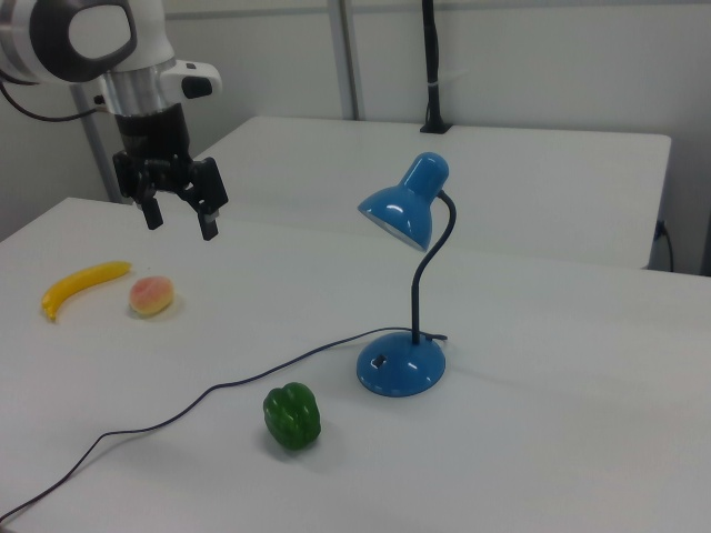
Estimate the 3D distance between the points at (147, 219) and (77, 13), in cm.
30.2
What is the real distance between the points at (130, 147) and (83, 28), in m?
0.167
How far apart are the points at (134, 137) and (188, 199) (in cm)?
9.3
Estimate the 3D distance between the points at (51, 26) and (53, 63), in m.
0.034
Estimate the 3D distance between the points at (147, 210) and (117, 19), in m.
0.269
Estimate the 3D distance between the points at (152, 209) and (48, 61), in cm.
27.4
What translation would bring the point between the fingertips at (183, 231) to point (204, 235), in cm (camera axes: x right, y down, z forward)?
3.4, 0.7, -3.3
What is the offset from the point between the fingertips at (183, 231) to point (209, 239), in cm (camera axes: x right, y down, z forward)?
3.9, 1.1, -2.9
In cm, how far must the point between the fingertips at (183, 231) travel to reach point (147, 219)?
5.1
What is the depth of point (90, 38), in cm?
63.3
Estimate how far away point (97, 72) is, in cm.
66.0
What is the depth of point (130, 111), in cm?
73.4
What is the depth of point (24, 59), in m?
0.627
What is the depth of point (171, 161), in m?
0.788
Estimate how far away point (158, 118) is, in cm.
75.6
